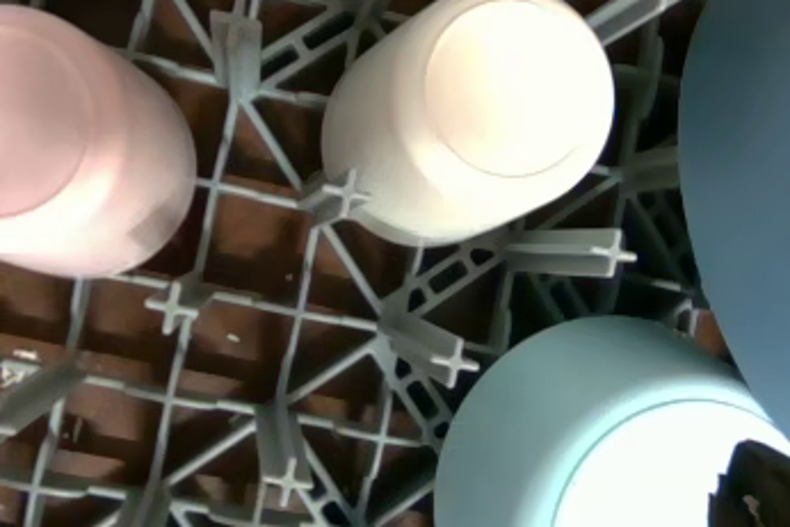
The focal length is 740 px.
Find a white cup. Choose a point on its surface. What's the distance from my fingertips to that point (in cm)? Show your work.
Where the fingertips would meet: at (336, 512), depth: about 9.5 cm
White cup: at (469, 117), depth: about 17.6 cm
Forward = object depth - fingertip depth = 17.6 - 9.5 = 8.1 cm
Right of the fingertips: about 3.1 cm
Down from the fingertips: about -6.4 cm
Distance = sqrt(forward^2 + right^2 + down^2) = sqrt(8.1^2 + 3.1^2 + (-6.4)^2) = 10.8 cm
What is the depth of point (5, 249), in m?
0.170
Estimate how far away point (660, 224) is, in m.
0.282
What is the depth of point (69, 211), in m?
0.169
